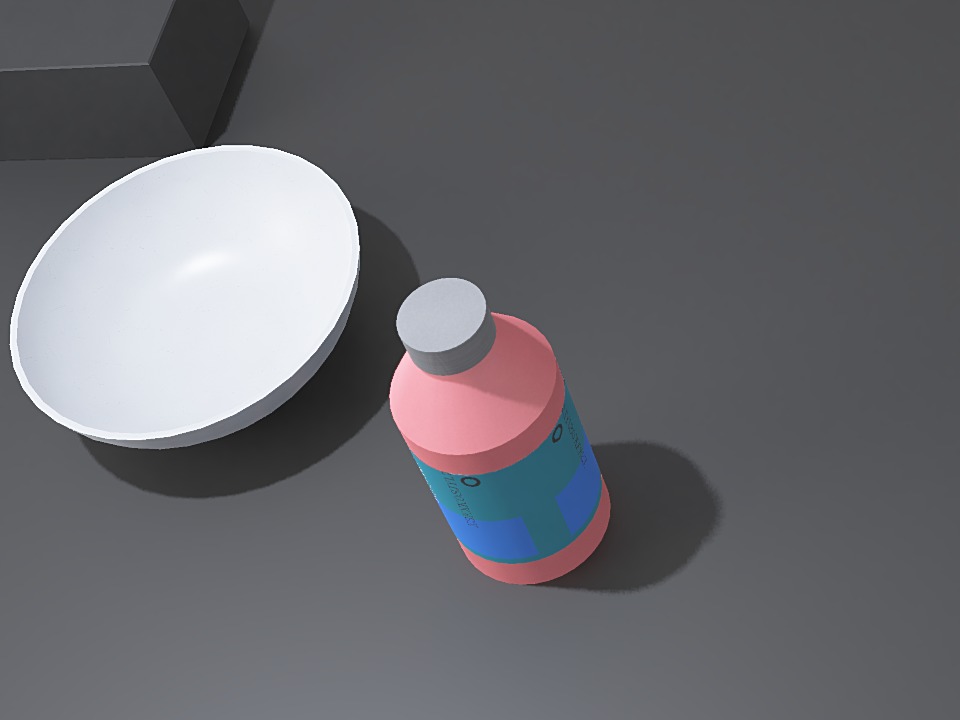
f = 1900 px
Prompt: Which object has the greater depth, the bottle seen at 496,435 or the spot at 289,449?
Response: The spot at 289,449 is further.

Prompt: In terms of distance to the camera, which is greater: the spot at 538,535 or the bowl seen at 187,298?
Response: The bowl seen at 187,298 is deeper.

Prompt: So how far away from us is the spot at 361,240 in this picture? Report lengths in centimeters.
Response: About 81.3 cm.

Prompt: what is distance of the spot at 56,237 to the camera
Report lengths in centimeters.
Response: Its depth is about 80.1 cm.

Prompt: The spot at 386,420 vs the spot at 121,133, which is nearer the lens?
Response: The spot at 386,420 is in front.

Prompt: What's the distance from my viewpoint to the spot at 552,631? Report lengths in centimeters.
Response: That's 67.5 cm.

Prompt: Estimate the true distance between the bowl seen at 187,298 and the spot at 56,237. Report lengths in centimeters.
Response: Just about 6.0 cm.

